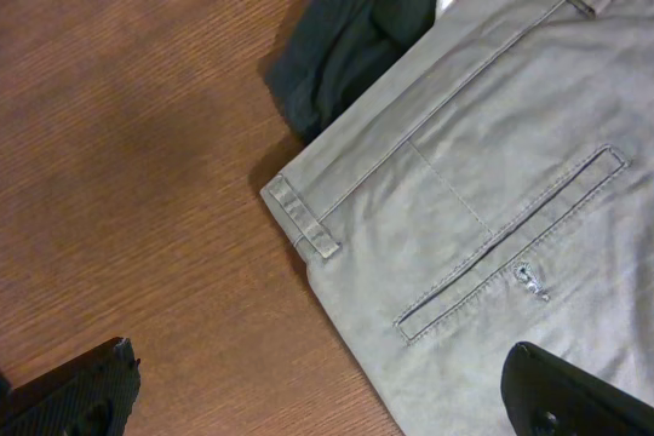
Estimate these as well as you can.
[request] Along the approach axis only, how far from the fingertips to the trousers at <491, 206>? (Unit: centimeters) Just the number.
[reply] 11.5
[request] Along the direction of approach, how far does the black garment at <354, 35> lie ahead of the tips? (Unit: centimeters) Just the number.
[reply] 17.4
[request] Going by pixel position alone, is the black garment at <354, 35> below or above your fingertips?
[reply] above
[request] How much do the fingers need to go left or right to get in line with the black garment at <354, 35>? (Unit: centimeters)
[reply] right: 1.8
